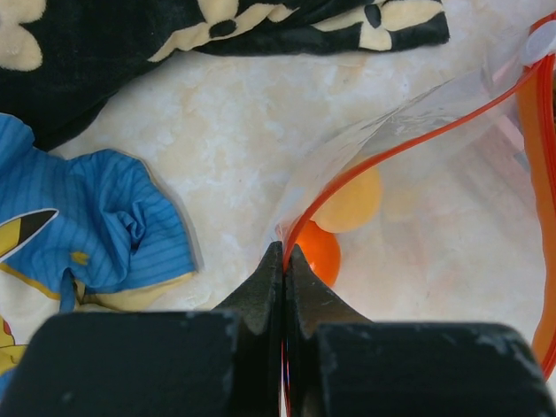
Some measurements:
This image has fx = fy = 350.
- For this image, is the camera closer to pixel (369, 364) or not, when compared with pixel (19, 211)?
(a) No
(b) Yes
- (b)
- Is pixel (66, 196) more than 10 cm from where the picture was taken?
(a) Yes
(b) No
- (a)
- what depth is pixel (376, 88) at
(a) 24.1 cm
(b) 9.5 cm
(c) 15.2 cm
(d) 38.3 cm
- (d)
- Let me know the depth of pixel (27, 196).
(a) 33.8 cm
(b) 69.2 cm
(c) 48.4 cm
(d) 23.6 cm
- (a)
